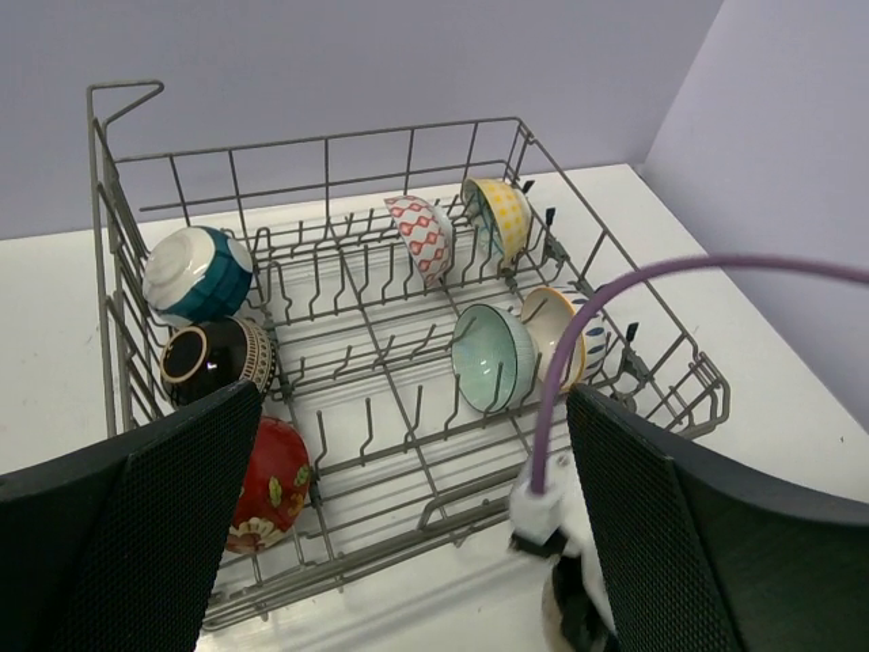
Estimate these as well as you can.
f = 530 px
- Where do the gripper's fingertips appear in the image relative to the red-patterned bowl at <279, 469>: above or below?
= above
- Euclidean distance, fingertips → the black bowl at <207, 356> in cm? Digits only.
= 37.3
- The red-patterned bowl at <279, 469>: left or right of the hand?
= left
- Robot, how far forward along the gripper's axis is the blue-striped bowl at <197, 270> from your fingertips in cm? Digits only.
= 29.1
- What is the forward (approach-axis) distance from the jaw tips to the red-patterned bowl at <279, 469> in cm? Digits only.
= 10.0
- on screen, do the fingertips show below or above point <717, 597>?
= above
